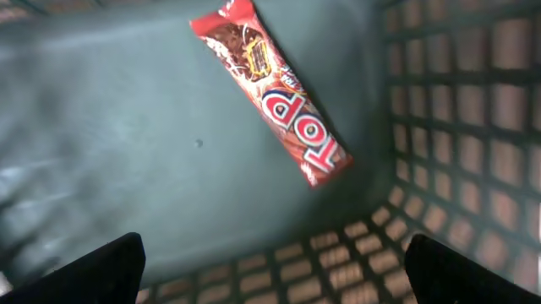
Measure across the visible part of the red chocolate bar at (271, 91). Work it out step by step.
Actual span ≈ 4.7 cm
Edge pixels: (254, 105), (296, 72)
Span in pixels = sqrt((296 - 254)^2 + (105 - 72)^2) = 53 px
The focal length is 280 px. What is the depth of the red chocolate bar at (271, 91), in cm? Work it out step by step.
Distance = focal length * actual span / span in pixels = 280 * 4.7 / 53 = 24.8 cm
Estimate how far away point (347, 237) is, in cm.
24.0
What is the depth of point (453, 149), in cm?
21.8
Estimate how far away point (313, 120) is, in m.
0.244
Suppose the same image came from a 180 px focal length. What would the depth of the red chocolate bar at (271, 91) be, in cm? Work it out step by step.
Distance = focal length * actual span / span in pixels = 180 * 4.7 / 53 = 16.0 cm
